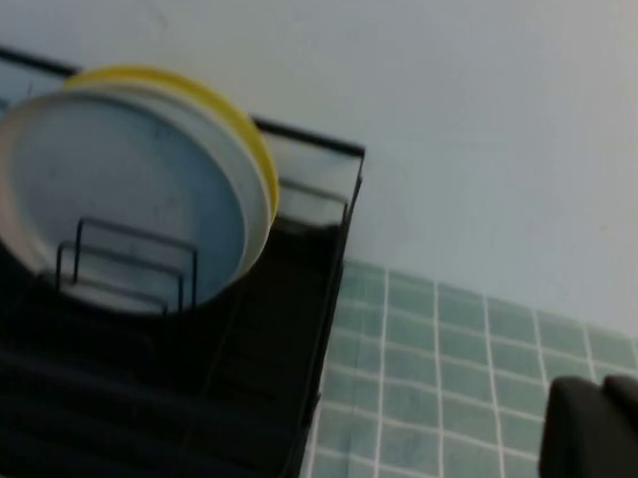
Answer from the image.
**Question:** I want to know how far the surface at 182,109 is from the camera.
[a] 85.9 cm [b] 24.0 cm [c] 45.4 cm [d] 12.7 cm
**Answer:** c

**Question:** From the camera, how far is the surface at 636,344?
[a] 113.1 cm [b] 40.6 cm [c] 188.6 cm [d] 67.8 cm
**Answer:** d

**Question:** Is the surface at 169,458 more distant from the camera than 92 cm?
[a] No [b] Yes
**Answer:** a

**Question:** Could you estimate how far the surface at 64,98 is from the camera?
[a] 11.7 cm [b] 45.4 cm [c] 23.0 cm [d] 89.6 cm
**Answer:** b

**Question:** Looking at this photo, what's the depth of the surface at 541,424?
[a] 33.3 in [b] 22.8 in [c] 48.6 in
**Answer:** b

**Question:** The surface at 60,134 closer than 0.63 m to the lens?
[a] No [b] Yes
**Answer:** b

